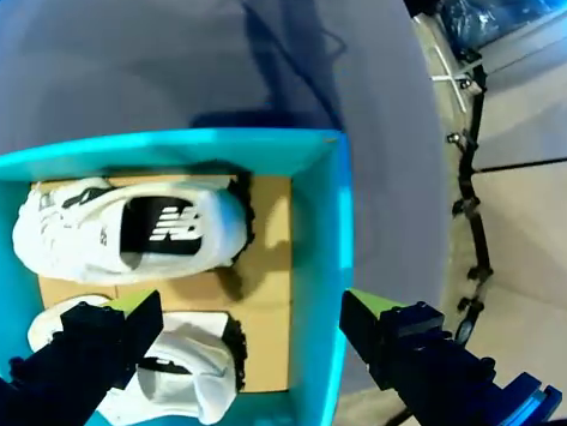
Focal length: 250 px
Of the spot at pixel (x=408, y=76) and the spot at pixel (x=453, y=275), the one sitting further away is the spot at pixel (x=453, y=275).
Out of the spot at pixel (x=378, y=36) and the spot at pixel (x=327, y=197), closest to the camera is the spot at pixel (x=327, y=197).
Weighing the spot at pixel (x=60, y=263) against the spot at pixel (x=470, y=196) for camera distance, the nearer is the spot at pixel (x=60, y=263).
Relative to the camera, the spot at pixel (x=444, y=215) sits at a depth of thirty-two centimetres.
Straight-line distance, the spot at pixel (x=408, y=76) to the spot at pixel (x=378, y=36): seven centimetres.
